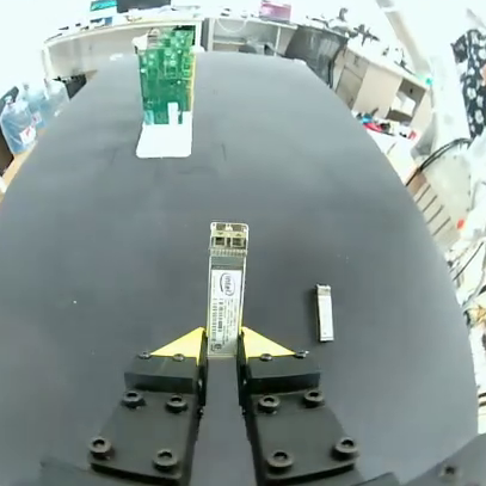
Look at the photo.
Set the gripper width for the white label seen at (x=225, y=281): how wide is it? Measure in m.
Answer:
0.012
